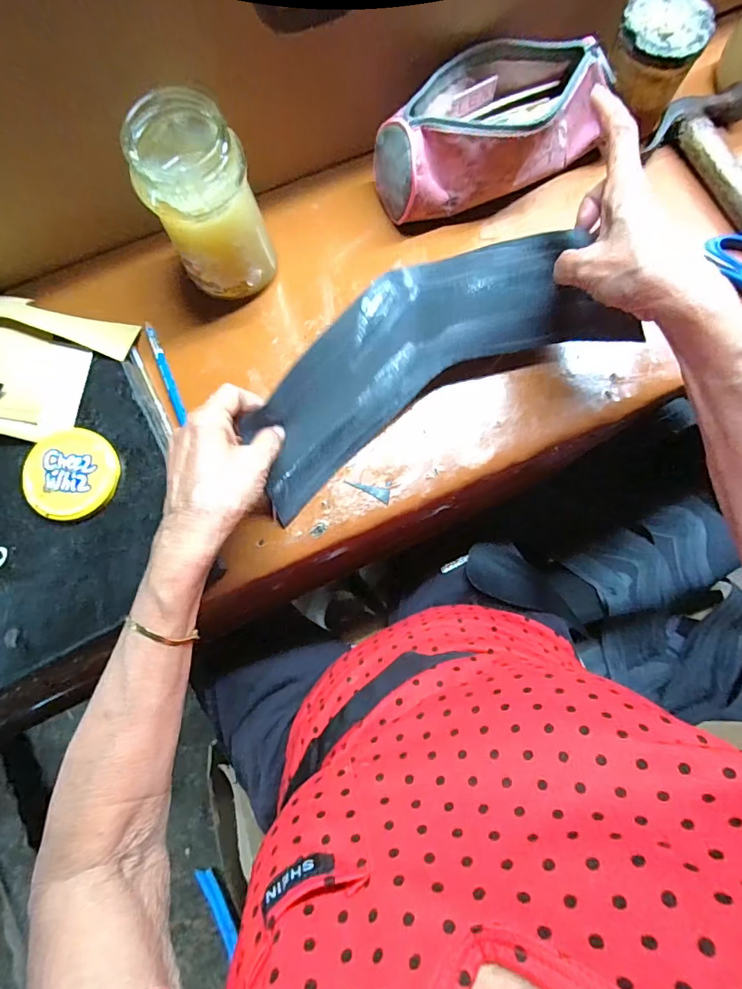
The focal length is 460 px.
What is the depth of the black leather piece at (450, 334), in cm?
36.4
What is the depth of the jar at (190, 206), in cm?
35.9
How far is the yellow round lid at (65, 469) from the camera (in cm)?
35.9
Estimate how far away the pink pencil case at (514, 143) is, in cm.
40.3
